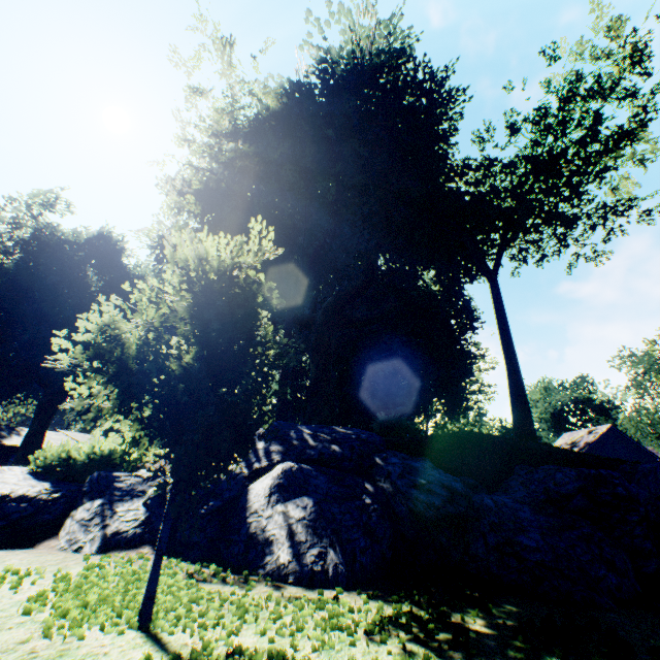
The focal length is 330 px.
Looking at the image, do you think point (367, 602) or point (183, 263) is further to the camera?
point (367, 602)

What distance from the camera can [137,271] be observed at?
3384cm

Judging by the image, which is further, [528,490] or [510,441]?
[510,441]

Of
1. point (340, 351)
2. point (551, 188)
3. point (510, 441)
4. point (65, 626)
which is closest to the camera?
point (65, 626)

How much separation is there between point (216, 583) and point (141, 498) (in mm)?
3722

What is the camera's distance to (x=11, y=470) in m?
8.75

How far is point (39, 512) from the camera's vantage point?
7.13m

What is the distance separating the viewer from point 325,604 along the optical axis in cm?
449

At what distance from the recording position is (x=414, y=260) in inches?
1069

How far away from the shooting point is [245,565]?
5957 mm

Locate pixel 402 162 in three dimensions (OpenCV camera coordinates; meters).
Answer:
(4.29, -9.89, 19.47)

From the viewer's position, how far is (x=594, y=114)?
13.8m

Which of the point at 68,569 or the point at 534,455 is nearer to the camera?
the point at 68,569

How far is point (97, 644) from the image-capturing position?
3.24m

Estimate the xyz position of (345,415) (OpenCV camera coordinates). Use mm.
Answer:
(1782, 9483, 36781)

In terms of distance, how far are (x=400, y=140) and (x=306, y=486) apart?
17.5 meters

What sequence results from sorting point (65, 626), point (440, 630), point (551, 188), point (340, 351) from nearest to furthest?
point (65, 626) < point (440, 630) < point (551, 188) < point (340, 351)

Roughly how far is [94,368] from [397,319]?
32.8 m

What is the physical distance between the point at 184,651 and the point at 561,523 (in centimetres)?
715

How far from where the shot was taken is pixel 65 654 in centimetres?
304

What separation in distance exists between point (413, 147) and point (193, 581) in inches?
768

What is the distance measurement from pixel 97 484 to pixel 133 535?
6.11ft

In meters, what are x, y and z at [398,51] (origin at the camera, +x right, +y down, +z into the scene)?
(3.71, -15.10, 17.86)
